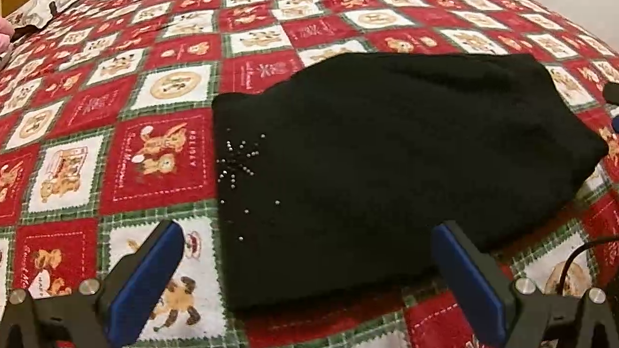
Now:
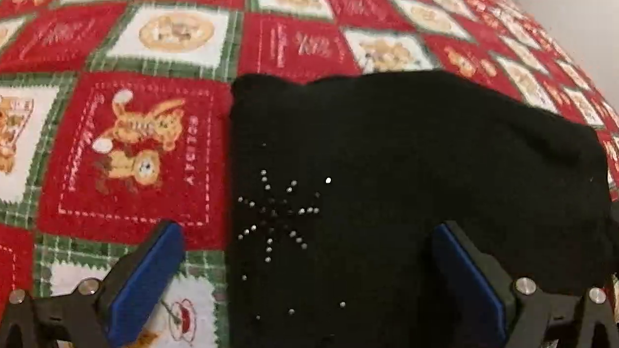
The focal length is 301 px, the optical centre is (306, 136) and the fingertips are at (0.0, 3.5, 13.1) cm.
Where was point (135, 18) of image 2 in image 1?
[145, 82]
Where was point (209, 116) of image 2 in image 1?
[202, 128]
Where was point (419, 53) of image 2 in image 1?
[361, 49]
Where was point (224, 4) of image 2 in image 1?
[206, 58]
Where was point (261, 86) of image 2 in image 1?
[225, 99]
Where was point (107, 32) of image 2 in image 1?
[128, 95]
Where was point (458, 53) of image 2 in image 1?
[399, 38]
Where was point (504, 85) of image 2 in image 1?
[444, 49]
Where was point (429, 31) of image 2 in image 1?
[372, 29]
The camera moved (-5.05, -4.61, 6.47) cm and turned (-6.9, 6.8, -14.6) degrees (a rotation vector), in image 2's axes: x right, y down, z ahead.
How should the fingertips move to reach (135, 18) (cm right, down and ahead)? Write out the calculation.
Same point in image 1: (145, 82)
Lens distortion: too large to triangulate
Depth ≈ 18.6 cm
Right of the camera ≈ -12.8 cm
Down from the camera ≈ -8.8 cm
From the fingertips = (right, down, depth) − fingertips = (-12.8, -8.8, 18.6) − (0.0, 3.5, 13.1) = (-12.8, -12.3, 5.5) cm
Between the fingers? no
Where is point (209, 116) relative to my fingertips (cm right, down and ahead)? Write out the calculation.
Same point in image 1: (202, 128)
Lens distortion: small
Without the rotation = (202, 128) rotated by (6.9, -6.8, 14.6) degrees = (169, 58)
Disparity in y = 58 − 116 = -58 px
Pixels from centre = 58 − 136 = -78 px
Depth = (focal length × move down − pixels from centre × move ahead) / disparity = (301 × (-4.61) − (-78) × 6.47) / (-58) = (-1387.61 − (-504.66)) / (-58) = -882.95 / (-58) = 15.2 cm
Right of the camera ≈ -5.1 cm
Down from the camera ≈ -1.1 cm
From the fingertips = (right, down, depth) − fingertips = (-5.1, -1.1, 15.2) − (0.0, 3.5, 13.1) = (-5.1, -4.6, 2.1) cm
Between the fingers? no
